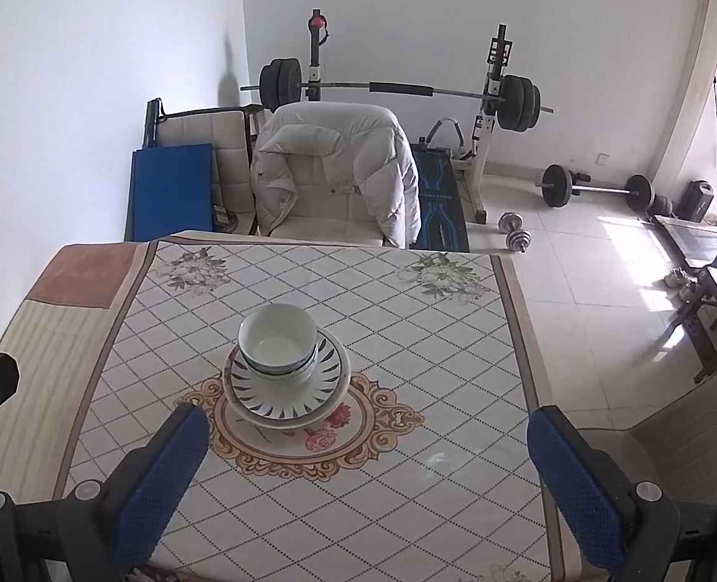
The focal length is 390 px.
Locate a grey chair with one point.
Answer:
(702, 435)

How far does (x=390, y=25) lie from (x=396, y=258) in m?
1.816

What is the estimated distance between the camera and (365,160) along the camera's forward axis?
1240 mm

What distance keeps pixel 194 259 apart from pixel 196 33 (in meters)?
1.308

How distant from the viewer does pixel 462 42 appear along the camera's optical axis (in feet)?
6.271

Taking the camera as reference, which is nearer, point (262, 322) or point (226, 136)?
point (262, 322)

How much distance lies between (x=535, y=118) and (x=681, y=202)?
181.3cm

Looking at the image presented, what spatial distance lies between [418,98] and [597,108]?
1271 mm

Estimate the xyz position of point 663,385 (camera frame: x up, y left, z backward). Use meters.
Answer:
(-0.446, -1.455, -1.380)

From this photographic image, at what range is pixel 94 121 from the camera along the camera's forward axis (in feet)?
2.997

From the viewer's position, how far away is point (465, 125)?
7.309ft

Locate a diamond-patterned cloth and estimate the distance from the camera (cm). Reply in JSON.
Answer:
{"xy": [420, 372], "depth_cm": 64.6}

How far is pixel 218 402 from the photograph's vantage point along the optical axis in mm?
598

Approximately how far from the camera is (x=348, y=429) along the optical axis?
0.574 meters

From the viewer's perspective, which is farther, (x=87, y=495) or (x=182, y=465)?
(x=182, y=465)

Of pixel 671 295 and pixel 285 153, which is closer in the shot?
pixel 285 153

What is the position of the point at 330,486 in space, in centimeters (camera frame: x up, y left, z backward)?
(-28.3, 4.2, -51.0)

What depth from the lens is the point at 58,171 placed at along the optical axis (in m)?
0.809

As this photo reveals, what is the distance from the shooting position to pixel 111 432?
21.23 inches
